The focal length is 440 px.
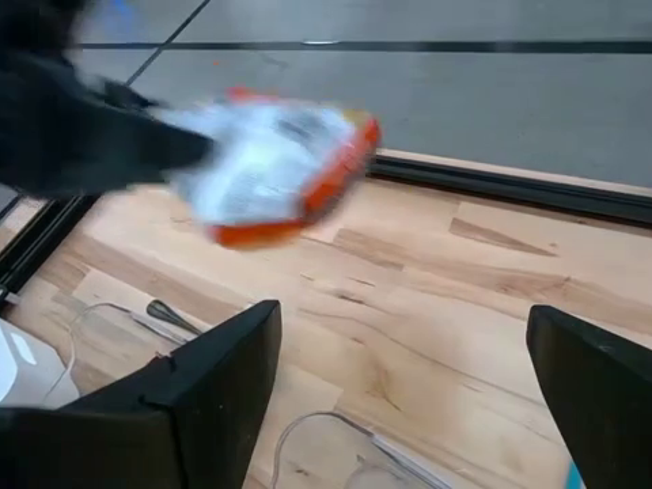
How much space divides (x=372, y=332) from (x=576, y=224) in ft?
0.693

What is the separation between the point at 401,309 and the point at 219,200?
25.0 centimetres

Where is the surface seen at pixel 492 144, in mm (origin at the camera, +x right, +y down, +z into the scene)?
(631, -377, 1616)

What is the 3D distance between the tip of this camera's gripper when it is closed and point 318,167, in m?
0.114

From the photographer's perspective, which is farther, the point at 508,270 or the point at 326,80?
the point at 326,80

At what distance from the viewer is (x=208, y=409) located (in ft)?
0.227

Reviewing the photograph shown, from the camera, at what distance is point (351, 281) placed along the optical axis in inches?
17.56

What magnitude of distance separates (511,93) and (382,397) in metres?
1.709

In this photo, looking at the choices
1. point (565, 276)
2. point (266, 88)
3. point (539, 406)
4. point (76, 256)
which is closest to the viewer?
point (539, 406)

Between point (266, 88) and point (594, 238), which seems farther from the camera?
point (266, 88)

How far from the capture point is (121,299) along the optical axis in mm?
567

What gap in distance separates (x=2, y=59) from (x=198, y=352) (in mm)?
219

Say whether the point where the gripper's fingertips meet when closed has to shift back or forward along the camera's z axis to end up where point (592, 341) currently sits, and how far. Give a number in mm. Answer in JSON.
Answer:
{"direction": "back", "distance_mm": 30}

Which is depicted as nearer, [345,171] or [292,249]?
[345,171]

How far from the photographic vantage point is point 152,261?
0.584m

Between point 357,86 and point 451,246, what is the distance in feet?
6.197

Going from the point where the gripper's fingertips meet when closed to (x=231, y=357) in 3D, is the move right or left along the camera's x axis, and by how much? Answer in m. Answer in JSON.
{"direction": "left", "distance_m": 0.037}

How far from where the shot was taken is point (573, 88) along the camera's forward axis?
161.9 centimetres

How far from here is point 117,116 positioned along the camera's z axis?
0.206 meters

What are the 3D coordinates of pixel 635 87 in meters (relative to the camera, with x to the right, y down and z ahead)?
(1.134, -0.577, 1.511)

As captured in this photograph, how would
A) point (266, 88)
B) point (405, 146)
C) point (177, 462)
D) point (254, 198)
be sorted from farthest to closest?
point (266, 88), point (405, 146), point (254, 198), point (177, 462)

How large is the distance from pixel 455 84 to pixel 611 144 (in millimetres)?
718

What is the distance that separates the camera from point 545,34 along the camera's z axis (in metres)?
1.854

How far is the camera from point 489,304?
1.232ft

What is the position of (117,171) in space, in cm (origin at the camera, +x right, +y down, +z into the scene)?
(-9.4, -3.3, 21.0)

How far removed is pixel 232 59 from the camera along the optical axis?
2794 mm

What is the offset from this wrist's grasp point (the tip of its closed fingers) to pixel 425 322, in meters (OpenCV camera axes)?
(0.070, 0.051, 0.283)
